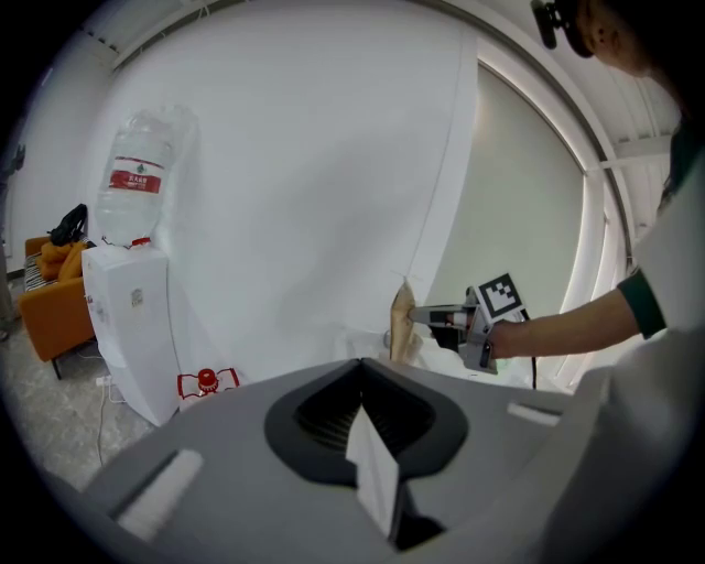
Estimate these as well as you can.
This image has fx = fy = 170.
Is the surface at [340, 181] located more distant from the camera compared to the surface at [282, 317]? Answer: nope
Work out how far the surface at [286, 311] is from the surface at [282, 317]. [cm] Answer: roughly 3.0cm
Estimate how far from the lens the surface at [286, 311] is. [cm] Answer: roughly 50.7cm
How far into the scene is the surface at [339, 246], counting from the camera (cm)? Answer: roughly 47.3cm
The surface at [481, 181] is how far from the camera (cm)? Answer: roughly 58.8cm
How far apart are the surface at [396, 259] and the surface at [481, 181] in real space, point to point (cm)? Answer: roughly 62.0cm
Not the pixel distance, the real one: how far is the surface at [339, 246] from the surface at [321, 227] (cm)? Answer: roughly 7.7cm
